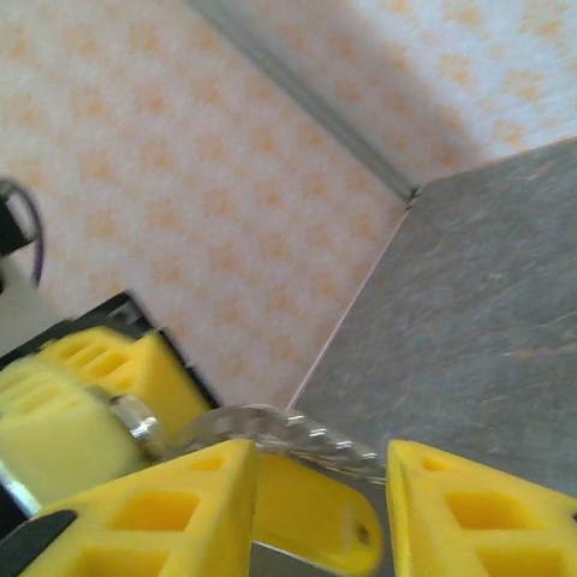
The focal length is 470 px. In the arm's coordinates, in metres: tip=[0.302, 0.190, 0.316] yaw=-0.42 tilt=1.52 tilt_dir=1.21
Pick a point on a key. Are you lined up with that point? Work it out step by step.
Key: at (315, 510)
Spot straight below the gripper: right of the picture
Offset right in the picture ≈ -0.029 m
Offset up in the picture ≈ 0.014 m
Picture right, in the arm's axes = (cos(yaw), sin(yaw)) = (cos(-0.42), sin(-0.42)) = (0.913, -0.408)
Picture up, in the arm's axes = (-sin(yaw), cos(yaw)) = (0.408, 0.913)
Move = offset right · picture right + offset up · picture up = -0.029 · (0.913, -0.408) + 0.014 · (0.408, 0.913) = (-0.021, 0.025) m
Goal = tip + move = (0.302, 0.190) + (-0.021, 0.025) = (0.281, 0.215) m
Length of the move = √((-0.021)² + 0.025²) = 0.033 m
Lined up (within 0.02 m)? 0.033 ≥ 0.02, so no
